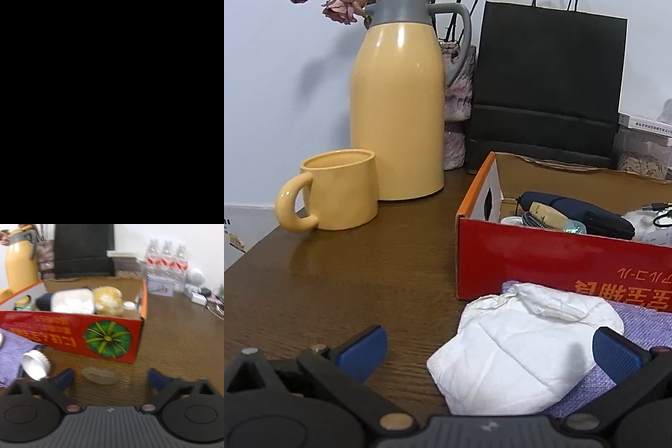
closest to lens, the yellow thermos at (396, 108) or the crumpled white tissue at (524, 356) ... The crumpled white tissue
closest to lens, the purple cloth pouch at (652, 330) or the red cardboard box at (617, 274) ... The purple cloth pouch
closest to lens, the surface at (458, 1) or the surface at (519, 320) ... The surface at (519, 320)
